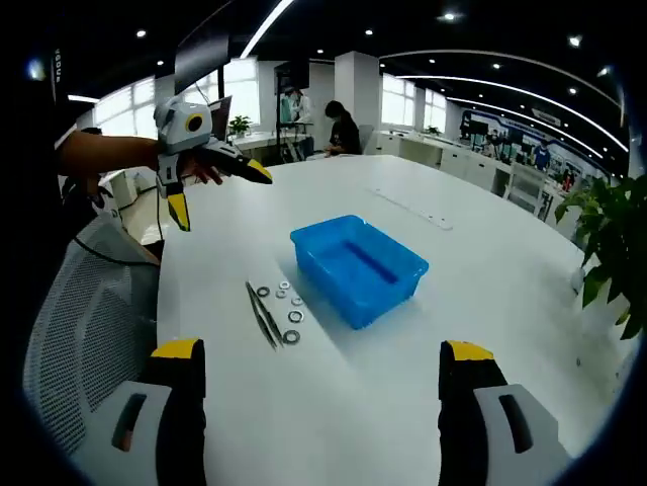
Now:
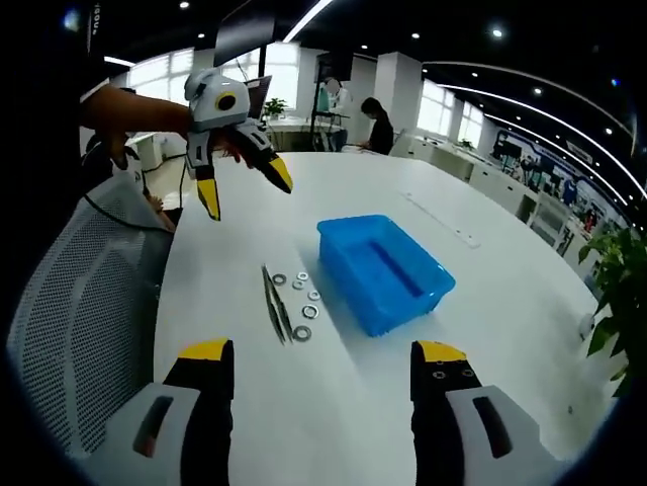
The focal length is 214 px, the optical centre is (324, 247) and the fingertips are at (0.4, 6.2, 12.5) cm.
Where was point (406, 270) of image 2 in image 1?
[382, 263]
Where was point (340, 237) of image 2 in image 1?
[313, 243]
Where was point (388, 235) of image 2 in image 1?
[359, 233]
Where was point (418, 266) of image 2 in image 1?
[391, 257]
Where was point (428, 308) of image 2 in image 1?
[407, 294]
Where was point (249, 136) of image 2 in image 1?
[218, 150]
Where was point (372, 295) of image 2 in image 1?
[350, 291]
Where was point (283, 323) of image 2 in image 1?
[273, 330]
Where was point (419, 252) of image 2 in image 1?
[390, 243]
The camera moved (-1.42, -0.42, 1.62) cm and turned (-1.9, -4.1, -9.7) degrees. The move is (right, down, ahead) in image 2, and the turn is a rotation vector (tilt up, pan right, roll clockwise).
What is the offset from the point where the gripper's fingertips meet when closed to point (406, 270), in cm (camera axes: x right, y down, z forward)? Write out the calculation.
In image 1: (382, 263)
Lens distortion: too large to triangulate
Depth by eye ≈ 29.7 cm
Right of the camera ≈ 12.0 cm
Down from the camera ≈ 3.4 cm
From the fingertips = (right, down, depth) - fingertips = (12.0, 3.4, 29.7) - (0.4, 6.2, 12.5) = (11.6, -2.8, 17.2) cm
If I closed now, would that point be between the fingertips? no
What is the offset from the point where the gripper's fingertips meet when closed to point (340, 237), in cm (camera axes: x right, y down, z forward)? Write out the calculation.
In image 1: (313, 243)
Lens distortion: small
With the camera's turn undone = (313, 243) rotated by (1.9, 4.1, 9.7) degrees = (330, 235)
Disparity in x = 330 - 340 = -10 px
Pixels from centre = 330 - 324 = 6 px
Depth = (focal length × move right - pixels from centre × move ahead) / disparity = (214 × (-1.42) - 6 × 1.62) / (-10) = (-303.88 - 9.72) / (-10) = -313.6 / (-10) = 31.4 cm
Right of the camera ≈ 2.2 cm
Down from the camera ≈ -1.5 cm
From the fingertips = (right, down, depth) - fingertips = (2.2, -1.5, 31.4) - (0.4, 6.2, 12.5) = (1.8, -7.7, 18.9) cm
If I closed now, would that point be between the fingertips? no
